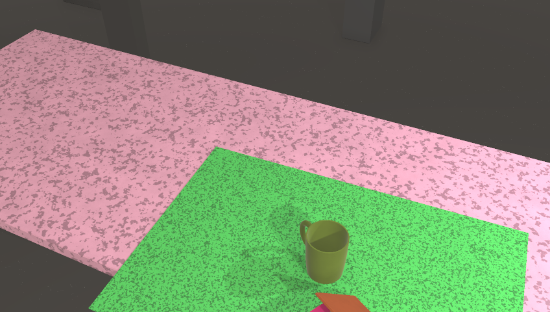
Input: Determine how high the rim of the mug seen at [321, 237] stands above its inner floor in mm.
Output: 83
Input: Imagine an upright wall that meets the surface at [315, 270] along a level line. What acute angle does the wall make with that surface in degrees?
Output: 3
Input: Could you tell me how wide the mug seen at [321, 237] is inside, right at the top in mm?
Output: 66
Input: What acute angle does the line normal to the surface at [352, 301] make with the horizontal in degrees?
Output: 47
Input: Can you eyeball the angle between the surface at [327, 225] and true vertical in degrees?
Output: 0
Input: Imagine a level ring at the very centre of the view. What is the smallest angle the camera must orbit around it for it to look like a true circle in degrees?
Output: 49
